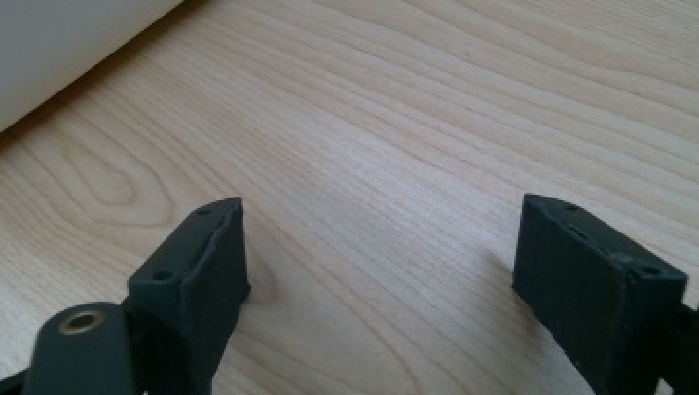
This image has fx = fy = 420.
- Judge whether the spot at pixel (476, 139) lies more than 18 centimetres away from the camera.
- nope
- Judge whether the spot at pixel (185, 351) lies more than 15 centimetres away from the camera.
- nope
- Judge whether the spot at pixel (452, 325) lies more than 5 centimetres away from the camera.
- yep
- Judge whether the spot at pixel (211, 201) lies more than 7 centimetres away from the camera.
- yep
- Judge whether the spot at pixel (117, 207) lies more than 5 centimetres away from the camera.
- yep
- Judge whether the spot at pixel (363, 242) lies more than 20 centimetres away from the camera.
- nope
- Distance of the spot at pixel (236, 327) from the lens in cm?
- Seen from the camera, the spot at pixel (236, 327) lies at a depth of 10.3 centimetres.
